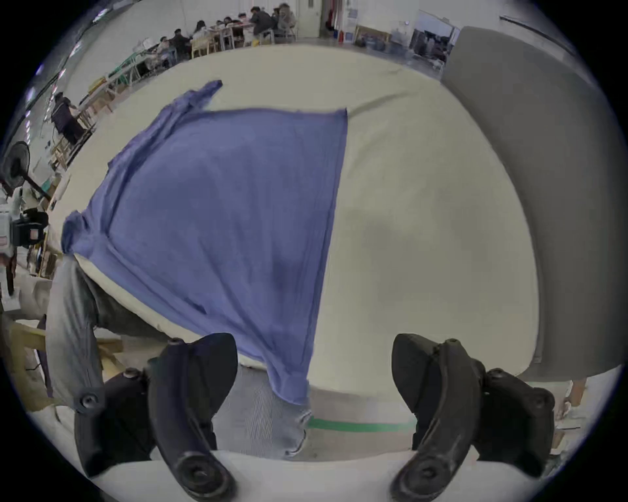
the point at column 316, row 90 camera depth	35.6 cm.
distance the point at column 369, row 264 to the point at column 212, row 146	32.3 cm.
more distant of the point at column 309, row 143 / the point at column 367, row 282	The point at column 309, row 143.
distance from camera to the point at column 369, row 264	21.1 cm.
which nearer the point at column 439, row 258 or the point at column 212, row 146	The point at column 439, row 258.
the point at column 438, row 273 distance from lens	21.0 cm.
Euclidean the point at column 309, row 143–the point at column 439, row 258	26.2 cm.
